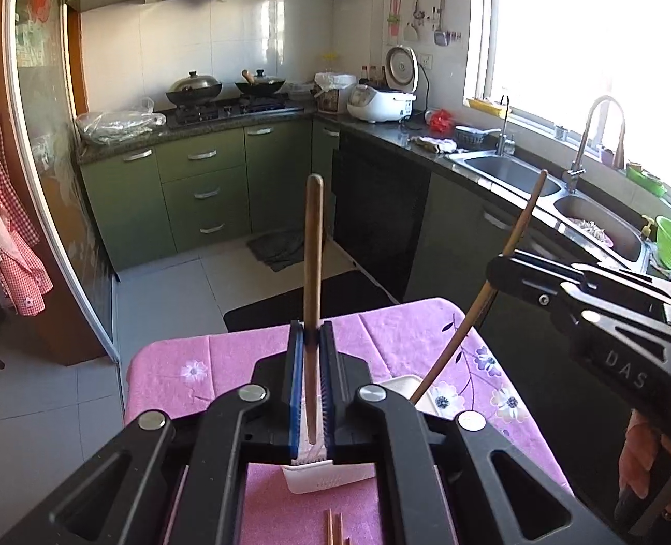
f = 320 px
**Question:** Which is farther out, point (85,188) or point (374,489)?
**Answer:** point (85,188)

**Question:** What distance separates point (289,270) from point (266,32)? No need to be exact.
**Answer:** approximately 5ft

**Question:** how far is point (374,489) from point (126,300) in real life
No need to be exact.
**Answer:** approximately 5ft

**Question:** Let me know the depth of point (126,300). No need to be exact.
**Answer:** approximately 5ft

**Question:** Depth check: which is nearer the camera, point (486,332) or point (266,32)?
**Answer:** point (486,332)

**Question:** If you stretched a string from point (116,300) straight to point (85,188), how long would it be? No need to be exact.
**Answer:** approximately 2ft

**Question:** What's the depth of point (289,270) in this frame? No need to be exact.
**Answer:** approximately 6ft

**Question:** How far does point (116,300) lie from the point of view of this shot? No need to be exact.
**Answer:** approximately 5ft

